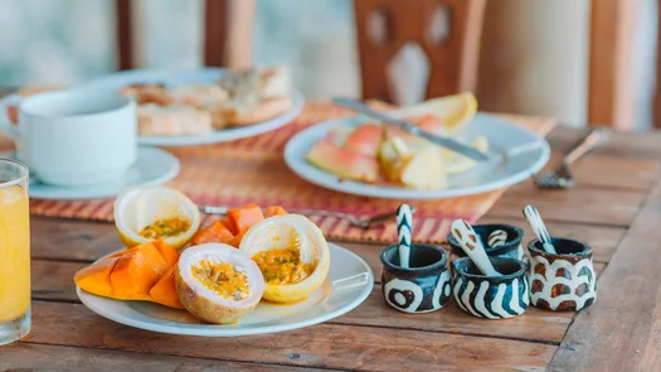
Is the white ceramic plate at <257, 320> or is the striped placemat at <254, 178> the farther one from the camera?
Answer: the striped placemat
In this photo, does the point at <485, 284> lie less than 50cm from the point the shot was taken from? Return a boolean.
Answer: false
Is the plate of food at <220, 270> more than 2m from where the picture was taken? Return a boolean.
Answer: false
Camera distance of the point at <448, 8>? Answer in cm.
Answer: 191.9cm
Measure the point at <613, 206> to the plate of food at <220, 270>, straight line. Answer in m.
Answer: 0.424m
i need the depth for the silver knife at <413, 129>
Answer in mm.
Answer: 1492mm
